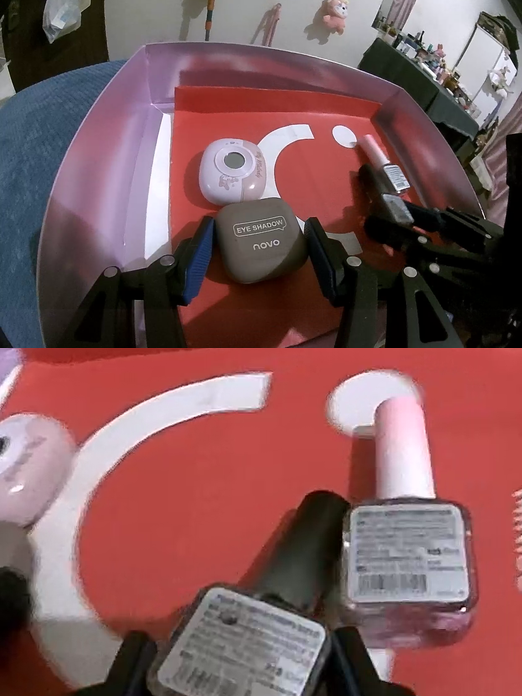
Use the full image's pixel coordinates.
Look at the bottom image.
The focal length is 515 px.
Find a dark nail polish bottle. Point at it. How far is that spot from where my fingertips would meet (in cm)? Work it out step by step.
Where the fingertips would meet: pixel (243, 655), depth ≈ 12.9 cm
Dark nail polish bottle: pixel (238, 669), depth ≈ 10.2 cm
Forward = object depth − fingertip depth = 10.2 − 12.9 = -2.7 cm
Right of the fingertips ≈ -0.1 cm
Down from the fingertips ≈ -0.5 cm
Straight-line distance = √(forward² + right² + down²) = √((-2.7)² + (-0.1)² + (-0.5)²) = 2.7 cm
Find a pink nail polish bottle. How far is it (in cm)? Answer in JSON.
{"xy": [405, 568], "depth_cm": 11.9}
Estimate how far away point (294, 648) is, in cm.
10.4
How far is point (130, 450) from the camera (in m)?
0.196
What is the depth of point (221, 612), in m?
0.112
